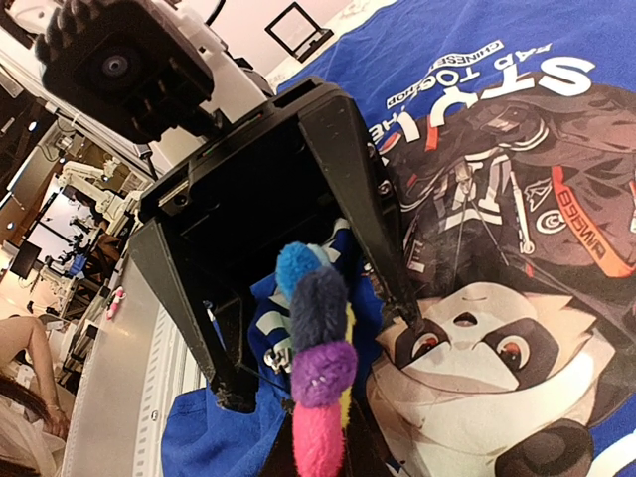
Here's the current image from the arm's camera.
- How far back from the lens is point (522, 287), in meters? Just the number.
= 0.100
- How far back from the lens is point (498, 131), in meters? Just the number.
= 0.138
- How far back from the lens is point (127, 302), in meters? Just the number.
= 0.507
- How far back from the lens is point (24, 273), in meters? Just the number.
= 2.407
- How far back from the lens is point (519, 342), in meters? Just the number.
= 0.091
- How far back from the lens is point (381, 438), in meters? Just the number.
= 0.103
